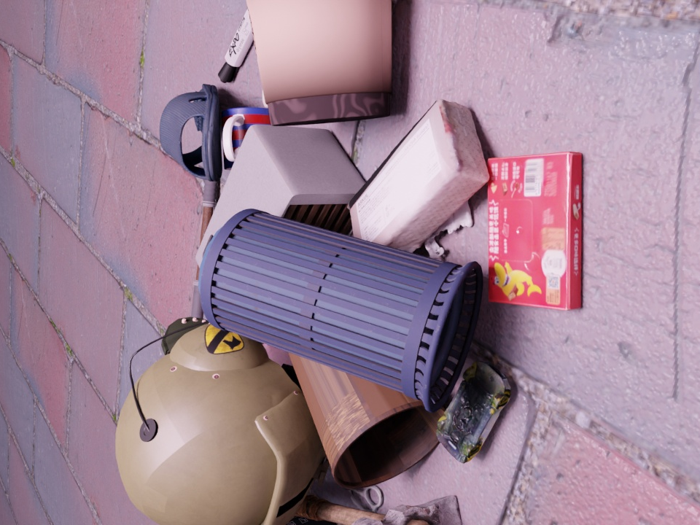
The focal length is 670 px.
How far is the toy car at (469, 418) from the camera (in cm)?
65.0
